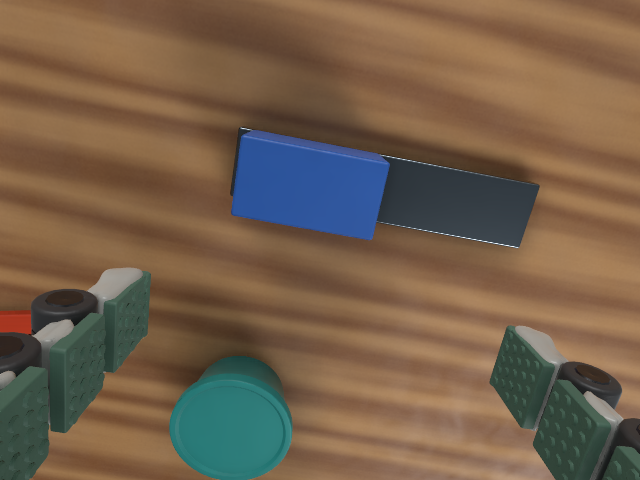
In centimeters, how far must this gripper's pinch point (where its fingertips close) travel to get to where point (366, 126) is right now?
21.1

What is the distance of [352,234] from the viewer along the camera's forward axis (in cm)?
27.8

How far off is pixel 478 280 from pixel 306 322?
144 mm

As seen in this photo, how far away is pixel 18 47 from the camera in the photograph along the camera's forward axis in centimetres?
30.5

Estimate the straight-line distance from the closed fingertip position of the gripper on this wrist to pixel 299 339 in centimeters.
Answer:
23.5

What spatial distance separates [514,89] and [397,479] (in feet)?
1.16

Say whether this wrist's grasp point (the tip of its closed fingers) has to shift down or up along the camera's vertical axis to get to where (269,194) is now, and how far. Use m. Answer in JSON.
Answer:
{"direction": "up", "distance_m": 0.057}

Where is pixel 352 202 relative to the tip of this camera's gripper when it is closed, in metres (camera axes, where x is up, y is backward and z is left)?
(0.052, -0.125, -0.017)

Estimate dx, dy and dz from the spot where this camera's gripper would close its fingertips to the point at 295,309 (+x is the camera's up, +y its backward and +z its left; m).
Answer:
(-0.028, -0.219, 0.023)

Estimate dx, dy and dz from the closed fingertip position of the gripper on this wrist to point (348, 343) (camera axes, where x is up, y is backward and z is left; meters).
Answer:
(-0.058, -0.229, -0.022)

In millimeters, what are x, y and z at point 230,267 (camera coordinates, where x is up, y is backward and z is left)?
(-22, -354, 71)

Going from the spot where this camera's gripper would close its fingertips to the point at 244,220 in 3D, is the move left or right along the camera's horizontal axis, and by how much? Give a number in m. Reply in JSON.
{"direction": "left", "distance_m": 0.061}

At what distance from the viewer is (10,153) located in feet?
1.07

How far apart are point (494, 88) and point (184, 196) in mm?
240

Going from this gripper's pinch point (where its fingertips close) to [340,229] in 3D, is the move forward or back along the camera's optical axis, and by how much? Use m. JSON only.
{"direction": "forward", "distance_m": 0.130}

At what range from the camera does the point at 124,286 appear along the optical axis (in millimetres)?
127

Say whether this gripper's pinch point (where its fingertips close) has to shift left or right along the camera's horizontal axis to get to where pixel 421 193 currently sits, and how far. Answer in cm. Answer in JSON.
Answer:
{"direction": "right", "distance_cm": 7.1}

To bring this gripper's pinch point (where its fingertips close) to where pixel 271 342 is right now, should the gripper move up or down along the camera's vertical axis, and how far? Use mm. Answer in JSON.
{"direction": "down", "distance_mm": 57}

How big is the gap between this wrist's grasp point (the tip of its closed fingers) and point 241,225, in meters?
0.21

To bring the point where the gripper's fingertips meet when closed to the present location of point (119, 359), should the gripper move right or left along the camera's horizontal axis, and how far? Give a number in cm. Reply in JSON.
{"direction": "left", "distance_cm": 5.9}
